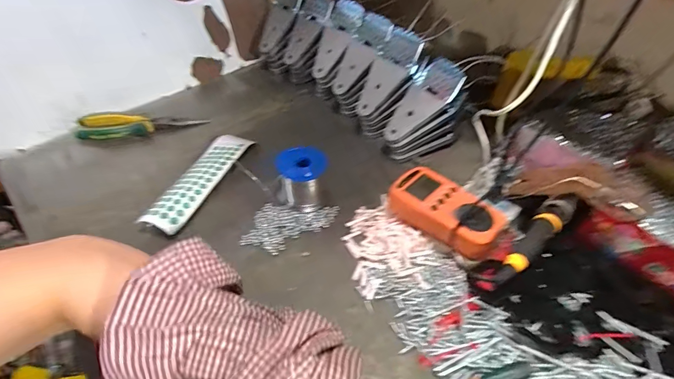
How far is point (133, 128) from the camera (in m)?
0.615
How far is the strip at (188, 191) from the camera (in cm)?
52.7
